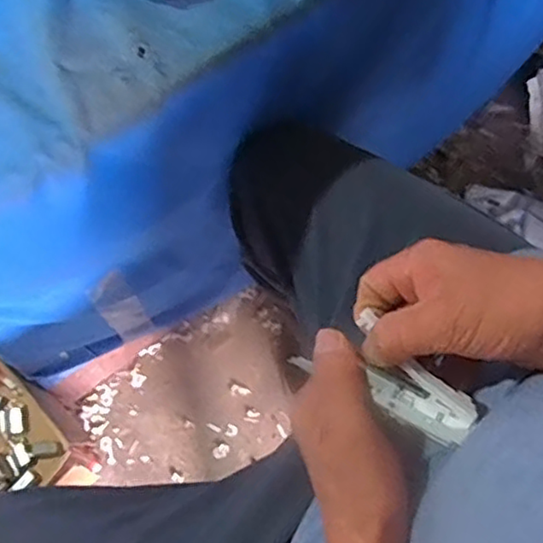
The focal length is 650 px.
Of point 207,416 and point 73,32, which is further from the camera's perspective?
point 207,416

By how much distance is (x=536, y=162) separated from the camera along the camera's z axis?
1056 mm

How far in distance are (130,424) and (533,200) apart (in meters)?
0.726

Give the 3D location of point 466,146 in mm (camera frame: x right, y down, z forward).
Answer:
(329, -213, 1101)

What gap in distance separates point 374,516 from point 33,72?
34.1 centimetres

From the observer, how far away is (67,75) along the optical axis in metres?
0.420

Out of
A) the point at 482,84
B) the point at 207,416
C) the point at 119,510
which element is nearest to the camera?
the point at 119,510

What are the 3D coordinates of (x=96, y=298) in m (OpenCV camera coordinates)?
(-0.181, 0.027, 0.660)

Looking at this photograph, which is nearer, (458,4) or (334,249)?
(334,249)

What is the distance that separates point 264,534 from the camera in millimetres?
428

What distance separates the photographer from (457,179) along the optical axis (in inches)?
43.88

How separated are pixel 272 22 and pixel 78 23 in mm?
138

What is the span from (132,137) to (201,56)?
0.240 feet

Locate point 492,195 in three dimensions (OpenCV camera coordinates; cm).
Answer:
(36.1, -12.5, 107.6)

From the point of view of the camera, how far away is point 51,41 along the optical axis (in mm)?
429

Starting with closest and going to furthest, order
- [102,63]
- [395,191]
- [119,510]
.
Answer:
1. [102,63]
2. [119,510]
3. [395,191]

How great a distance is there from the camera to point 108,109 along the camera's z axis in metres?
0.416

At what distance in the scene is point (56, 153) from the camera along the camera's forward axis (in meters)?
0.401

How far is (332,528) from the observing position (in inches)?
13.52

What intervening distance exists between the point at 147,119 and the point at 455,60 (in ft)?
1.224

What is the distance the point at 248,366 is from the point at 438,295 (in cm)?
68.0

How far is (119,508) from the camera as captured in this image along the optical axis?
0.477 metres

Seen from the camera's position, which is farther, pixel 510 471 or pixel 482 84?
pixel 482 84
